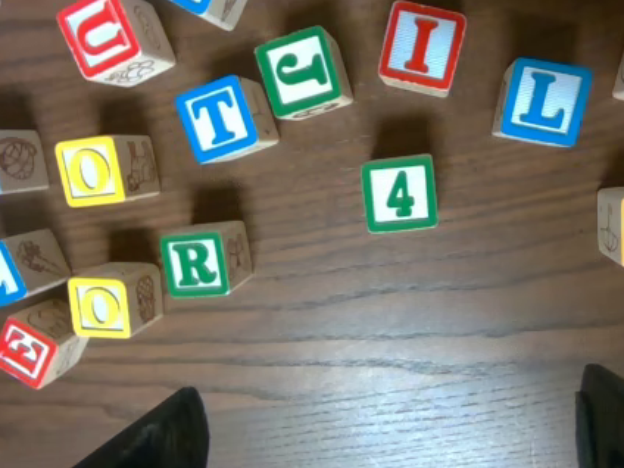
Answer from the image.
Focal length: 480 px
The green block at pixel <401, 200> lies at roughly 20 cm from the camera.
The span of the green block at pixel <401, 200> from edge to edge is 3 cm.
In reality, the blue-lettered block at pixel <545, 91> is 3 cm wide.
In camera coordinates, the blue-lettered block at pixel <545, 91> has a depth of 19 cm.
